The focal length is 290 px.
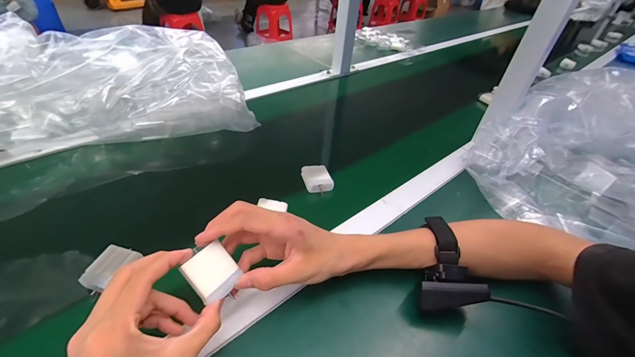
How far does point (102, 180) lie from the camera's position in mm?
560

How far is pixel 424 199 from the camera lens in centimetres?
47.3

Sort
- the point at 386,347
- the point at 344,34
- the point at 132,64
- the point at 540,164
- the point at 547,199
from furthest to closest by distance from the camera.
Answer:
the point at 344,34 > the point at 132,64 > the point at 540,164 > the point at 547,199 > the point at 386,347

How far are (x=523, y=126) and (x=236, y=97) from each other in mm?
509

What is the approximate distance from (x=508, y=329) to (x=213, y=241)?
1.094 ft

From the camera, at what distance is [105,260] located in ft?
1.071

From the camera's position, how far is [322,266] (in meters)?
0.291

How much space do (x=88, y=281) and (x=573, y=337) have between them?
19.83 inches

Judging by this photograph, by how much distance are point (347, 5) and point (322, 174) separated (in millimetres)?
489

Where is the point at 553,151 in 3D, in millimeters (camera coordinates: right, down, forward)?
(455, -51, 565)

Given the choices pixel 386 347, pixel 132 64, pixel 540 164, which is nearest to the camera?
pixel 386 347

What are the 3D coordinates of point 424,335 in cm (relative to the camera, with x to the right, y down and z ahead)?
(11.5, 16.8, 31.4)

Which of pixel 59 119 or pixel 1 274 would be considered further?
pixel 1 274

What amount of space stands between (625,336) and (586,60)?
175.8 cm

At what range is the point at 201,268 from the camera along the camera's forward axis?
0.865ft

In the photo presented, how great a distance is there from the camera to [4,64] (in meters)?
0.459

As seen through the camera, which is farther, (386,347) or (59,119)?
(59,119)

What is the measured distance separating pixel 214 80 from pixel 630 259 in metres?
0.640

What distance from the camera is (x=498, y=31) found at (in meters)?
1.456

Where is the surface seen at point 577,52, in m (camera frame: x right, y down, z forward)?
(1.302, -0.630, 1.463)

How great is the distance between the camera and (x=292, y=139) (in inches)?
33.11

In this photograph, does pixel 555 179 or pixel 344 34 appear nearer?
pixel 555 179

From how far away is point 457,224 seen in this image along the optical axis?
347mm
